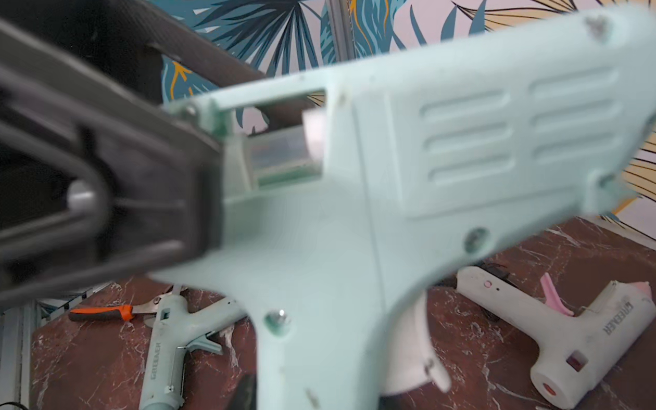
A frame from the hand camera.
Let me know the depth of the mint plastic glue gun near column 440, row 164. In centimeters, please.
5.9 cm

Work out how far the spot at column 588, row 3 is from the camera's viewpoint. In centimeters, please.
40.5 cm

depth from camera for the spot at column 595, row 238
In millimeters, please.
474 mm

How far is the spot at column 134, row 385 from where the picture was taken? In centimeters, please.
44.2 cm

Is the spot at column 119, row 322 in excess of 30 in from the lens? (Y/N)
N

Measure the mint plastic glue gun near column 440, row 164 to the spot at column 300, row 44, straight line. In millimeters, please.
716 mm

